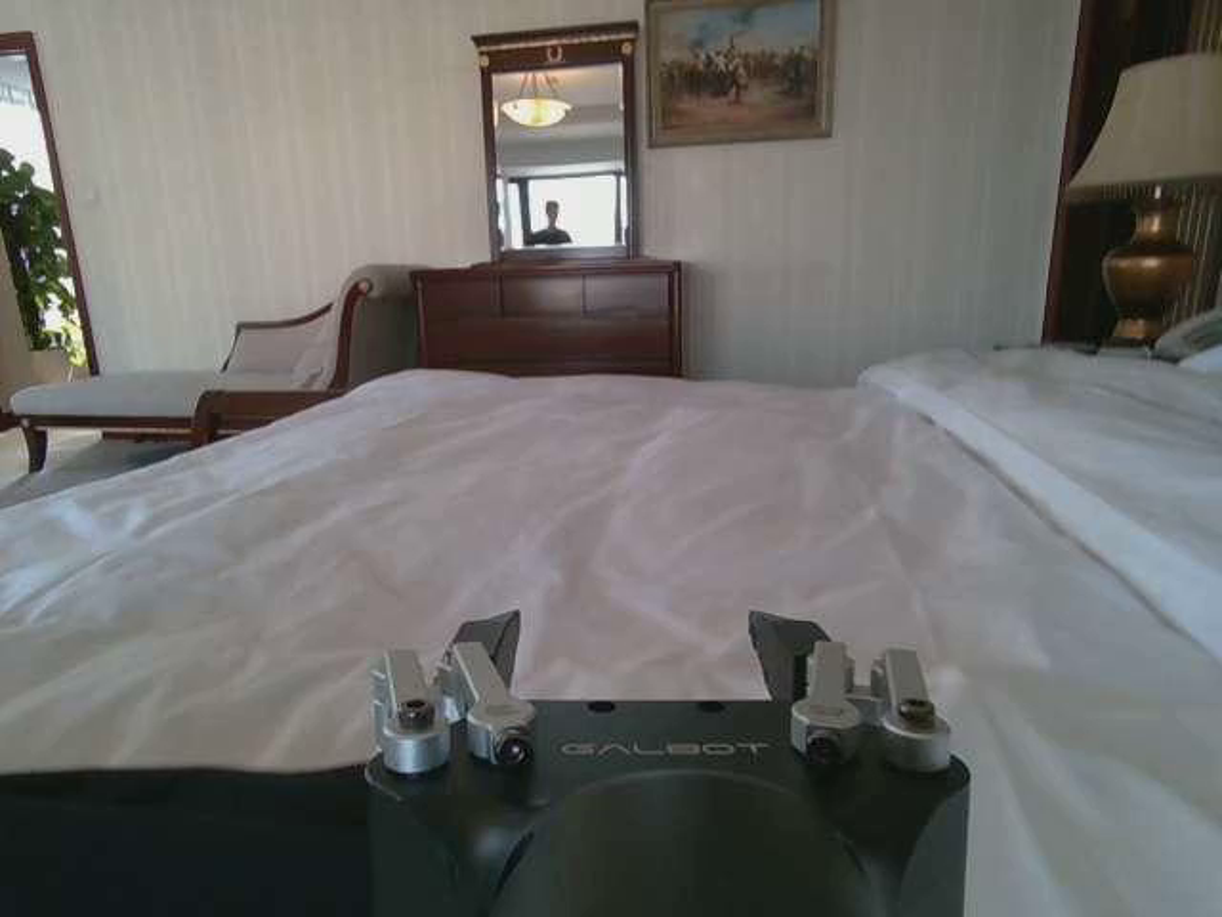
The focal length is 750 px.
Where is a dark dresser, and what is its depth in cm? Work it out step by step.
Position in the image: (506, 316)
Opposite edges: (421, 317), (680, 317)
Apparent size = 680 - 421 = 259 px
Real size: about 110.6 cm
Distance = focal length * real size / apparent size = 750 * 110.6 / 259 = 320.3 cm
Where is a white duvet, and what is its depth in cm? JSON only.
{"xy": [201, 602], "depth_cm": 54.9}
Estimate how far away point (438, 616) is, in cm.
54.4
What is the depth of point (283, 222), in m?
3.697
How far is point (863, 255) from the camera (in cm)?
327.8
